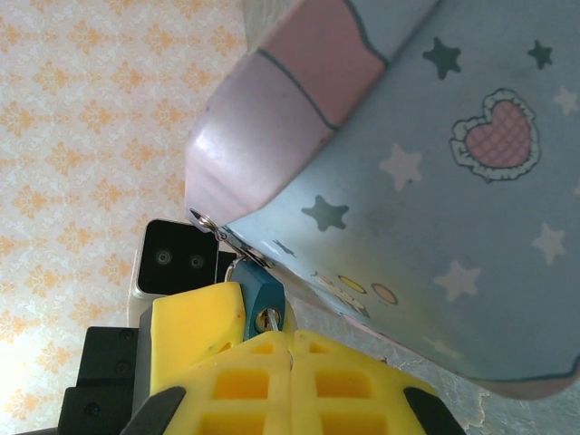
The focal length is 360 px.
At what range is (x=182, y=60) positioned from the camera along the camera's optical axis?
0.68 metres

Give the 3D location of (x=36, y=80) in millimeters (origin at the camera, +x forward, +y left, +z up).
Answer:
(612, 449, 235)

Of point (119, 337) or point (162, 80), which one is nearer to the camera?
point (119, 337)

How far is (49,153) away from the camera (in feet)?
2.04

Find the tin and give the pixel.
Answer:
[435, 181]

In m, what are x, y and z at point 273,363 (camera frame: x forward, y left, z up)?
(0.072, 0.004, -0.031)

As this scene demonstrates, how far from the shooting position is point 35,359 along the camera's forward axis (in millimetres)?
630

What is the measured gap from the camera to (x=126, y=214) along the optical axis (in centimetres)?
66.3

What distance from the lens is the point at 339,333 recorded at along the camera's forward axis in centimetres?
38.5

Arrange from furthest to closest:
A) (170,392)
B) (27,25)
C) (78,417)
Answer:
(27,25) → (78,417) → (170,392)

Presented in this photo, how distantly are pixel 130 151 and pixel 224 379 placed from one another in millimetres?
676

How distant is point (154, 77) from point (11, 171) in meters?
0.30

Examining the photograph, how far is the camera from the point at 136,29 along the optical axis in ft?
2.15

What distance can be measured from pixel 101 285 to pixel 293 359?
69.0cm

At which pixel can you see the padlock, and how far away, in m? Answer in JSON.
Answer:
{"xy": [263, 292], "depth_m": 0.109}

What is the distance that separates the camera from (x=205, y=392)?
6.2 centimetres

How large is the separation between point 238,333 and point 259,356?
3.3cm

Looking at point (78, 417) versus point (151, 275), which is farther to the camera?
point (151, 275)

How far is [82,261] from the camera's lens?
644 millimetres
